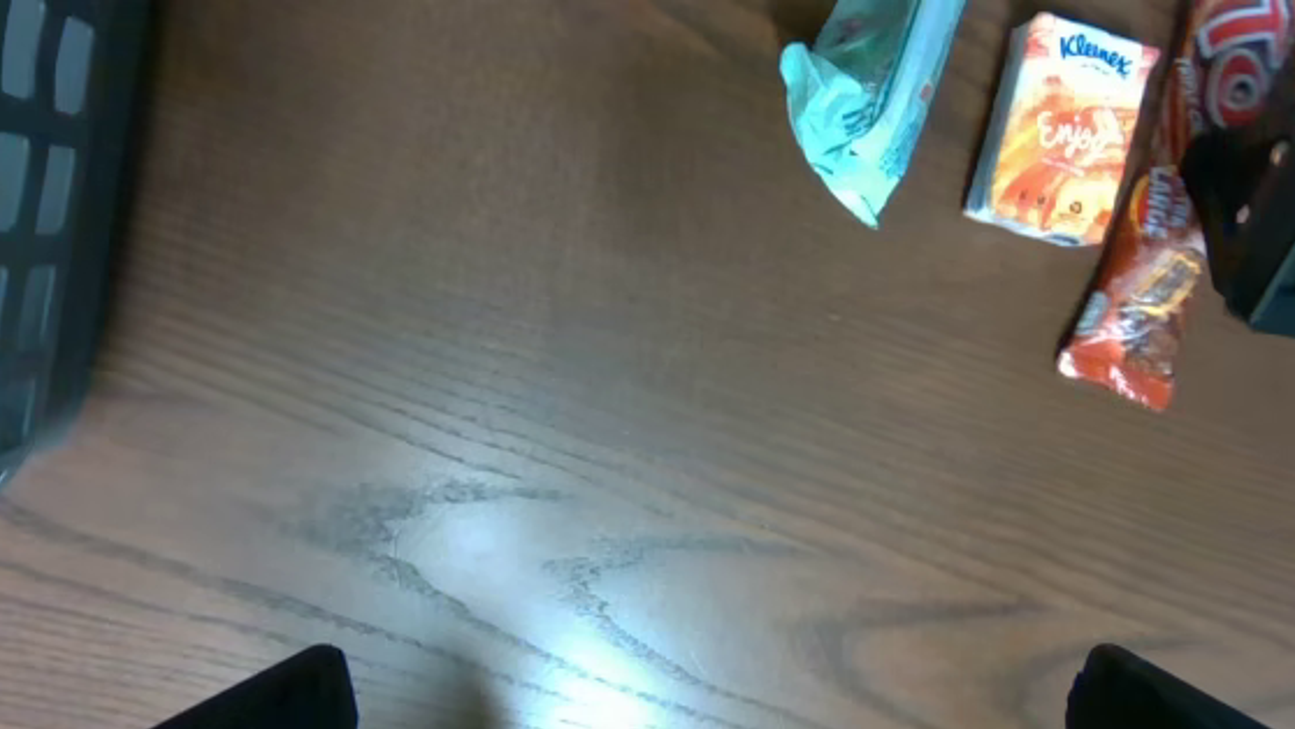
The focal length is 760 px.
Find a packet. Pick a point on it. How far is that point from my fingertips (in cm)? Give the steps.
Where the fingertips would meet: pixel (703, 686), depth ≈ 9.5 cm
Packet: pixel (866, 77), depth ≈ 26.5 cm
Forward = object depth - fingertip depth = 26.5 - 9.5 = 17.0 cm
Right of the fingertips ≈ 5.6 cm
Down from the fingertips ≈ -15.4 cm
Straight-line distance = √(forward² + right² + down²) = √(17.0² + 5.6² + (-15.4)²) = 23.6 cm
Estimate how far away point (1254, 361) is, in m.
0.338
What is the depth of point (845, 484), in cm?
32.4
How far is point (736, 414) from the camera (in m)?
0.313
